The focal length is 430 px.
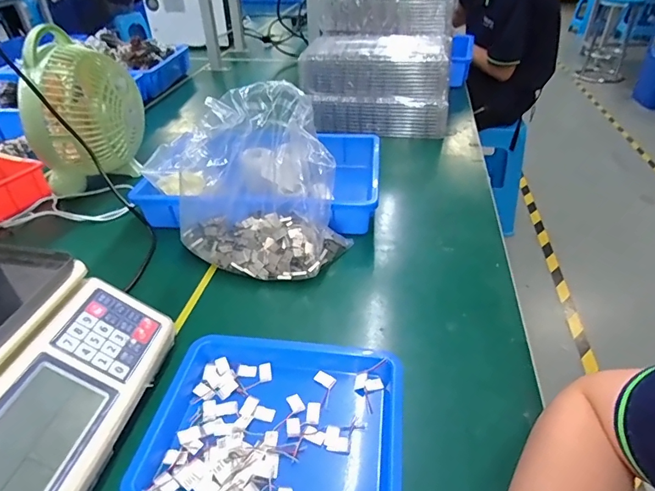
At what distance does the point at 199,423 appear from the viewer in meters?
0.399

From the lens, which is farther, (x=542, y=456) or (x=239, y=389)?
(x=239, y=389)

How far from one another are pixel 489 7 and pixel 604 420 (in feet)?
5.015

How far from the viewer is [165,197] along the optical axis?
635 mm

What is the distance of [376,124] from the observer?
3.064ft

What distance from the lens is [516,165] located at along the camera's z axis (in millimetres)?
1902

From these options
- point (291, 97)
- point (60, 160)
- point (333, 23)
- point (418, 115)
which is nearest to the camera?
point (291, 97)

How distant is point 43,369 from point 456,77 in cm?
113.2

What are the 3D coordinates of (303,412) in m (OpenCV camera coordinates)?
(-0.023, 0.156, 0.405)

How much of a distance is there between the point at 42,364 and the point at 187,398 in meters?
0.128

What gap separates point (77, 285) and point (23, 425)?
13.8 cm

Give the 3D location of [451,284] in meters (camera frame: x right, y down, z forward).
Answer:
(0.159, 0.049, 0.553)

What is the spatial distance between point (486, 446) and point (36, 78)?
2.519ft

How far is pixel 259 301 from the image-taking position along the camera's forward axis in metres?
0.574

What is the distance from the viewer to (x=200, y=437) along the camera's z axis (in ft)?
1.274

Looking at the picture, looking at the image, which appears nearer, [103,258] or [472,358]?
[472,358]

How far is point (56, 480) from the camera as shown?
1.090 feet

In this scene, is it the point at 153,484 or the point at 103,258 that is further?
the point at 103,258

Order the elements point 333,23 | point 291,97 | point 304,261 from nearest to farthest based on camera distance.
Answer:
point 291,97, point 304,261, point 333,23

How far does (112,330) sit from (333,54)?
0.689 metres

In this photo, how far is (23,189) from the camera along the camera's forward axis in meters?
0.720

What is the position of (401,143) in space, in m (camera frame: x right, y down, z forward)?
(0.163, -0.223, 0.948)

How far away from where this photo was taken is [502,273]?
0.558 m
